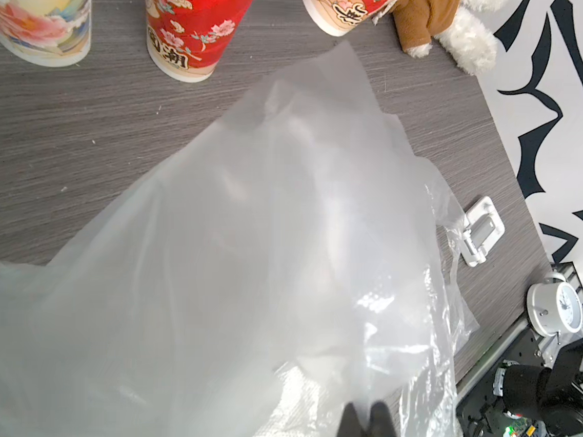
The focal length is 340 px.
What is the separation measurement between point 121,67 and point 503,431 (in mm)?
576

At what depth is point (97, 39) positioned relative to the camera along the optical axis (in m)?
0.339

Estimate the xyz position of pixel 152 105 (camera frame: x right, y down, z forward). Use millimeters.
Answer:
(-120, -95, 344)

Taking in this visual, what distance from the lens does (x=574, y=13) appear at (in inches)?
19.03

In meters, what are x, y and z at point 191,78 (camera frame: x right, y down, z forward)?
(-0.090, -0.124, 0.357)

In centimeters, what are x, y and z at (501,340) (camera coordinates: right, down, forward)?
(31.4, 17.2, 45.8)

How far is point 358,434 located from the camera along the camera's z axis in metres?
0.077

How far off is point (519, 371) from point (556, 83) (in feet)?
1.506

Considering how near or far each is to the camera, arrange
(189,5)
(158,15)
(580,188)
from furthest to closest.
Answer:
(580,188), (158,15), (189,5)

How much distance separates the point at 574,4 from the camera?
48.1 centimetres

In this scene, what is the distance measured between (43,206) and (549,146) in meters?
0.714

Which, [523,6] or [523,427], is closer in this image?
[523,427]

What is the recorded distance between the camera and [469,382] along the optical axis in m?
0.414

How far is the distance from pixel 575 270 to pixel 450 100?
0.402m

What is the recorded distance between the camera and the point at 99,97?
0.328 metres

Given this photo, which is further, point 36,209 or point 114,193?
point 114,193

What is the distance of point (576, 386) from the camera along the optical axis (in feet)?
0.995

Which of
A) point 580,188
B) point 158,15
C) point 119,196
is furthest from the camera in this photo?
point 580,188

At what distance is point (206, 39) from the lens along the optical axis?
0.295 meters

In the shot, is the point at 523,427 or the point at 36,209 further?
the point at 523,427

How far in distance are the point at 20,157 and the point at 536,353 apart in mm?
643

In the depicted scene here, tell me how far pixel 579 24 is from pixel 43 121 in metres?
0.703

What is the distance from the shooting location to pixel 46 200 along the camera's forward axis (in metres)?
0.294
